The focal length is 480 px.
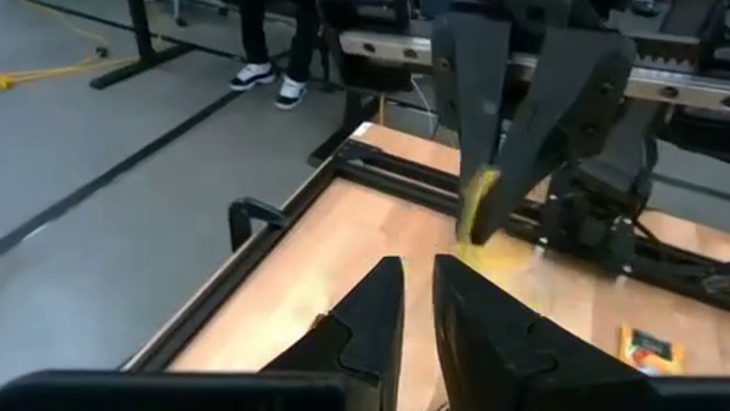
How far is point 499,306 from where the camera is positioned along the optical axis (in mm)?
78

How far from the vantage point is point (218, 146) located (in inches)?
88.65

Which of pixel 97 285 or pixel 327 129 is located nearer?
pixel 97 285

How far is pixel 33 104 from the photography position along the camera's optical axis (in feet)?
7.75

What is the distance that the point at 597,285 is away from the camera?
0.61 metres

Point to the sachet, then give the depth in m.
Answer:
(469, 221), 0.162 m

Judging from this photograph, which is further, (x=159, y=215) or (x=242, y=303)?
(x=159, y=215)

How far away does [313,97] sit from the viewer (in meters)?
2.70

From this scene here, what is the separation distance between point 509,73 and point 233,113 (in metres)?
2.44

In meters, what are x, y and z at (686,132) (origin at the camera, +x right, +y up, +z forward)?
(0.134, 0.030, 0.198)

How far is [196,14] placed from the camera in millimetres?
3542

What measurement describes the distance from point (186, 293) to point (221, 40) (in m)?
2.17

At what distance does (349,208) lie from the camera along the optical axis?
0.68 m

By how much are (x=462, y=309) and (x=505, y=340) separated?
0.01 meters

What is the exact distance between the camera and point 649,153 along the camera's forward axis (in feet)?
1.78

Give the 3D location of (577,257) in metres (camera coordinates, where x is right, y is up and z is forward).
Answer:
(0.282, -0.068, 0.634)

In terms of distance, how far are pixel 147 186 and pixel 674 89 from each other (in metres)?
2.06

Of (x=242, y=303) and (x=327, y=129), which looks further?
(x=327, y=129)
